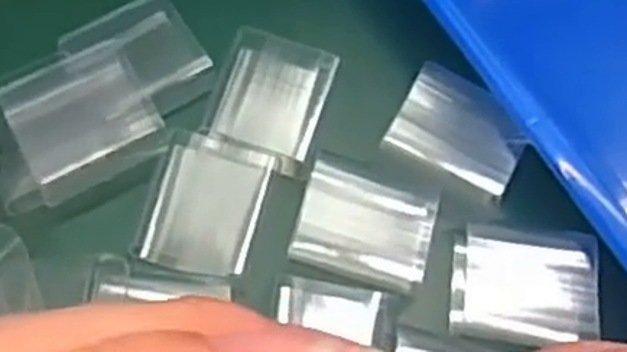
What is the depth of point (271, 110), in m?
0.333
